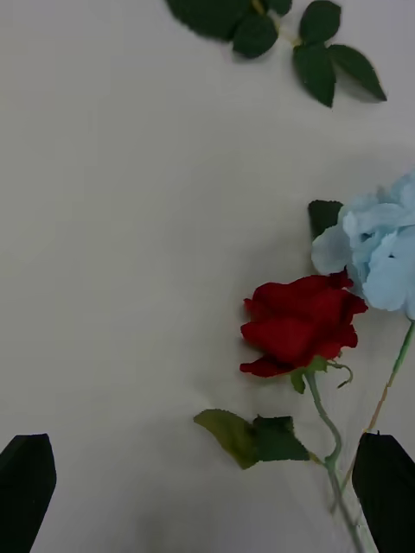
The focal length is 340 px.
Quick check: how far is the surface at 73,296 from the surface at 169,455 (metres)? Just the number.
0.135
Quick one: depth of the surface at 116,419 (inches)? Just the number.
9.3
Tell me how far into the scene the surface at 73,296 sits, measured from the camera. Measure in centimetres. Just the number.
23.2
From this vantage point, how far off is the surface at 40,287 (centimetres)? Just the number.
22.5
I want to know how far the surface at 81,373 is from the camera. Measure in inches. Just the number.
9.1
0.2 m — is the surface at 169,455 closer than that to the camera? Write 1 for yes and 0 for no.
0
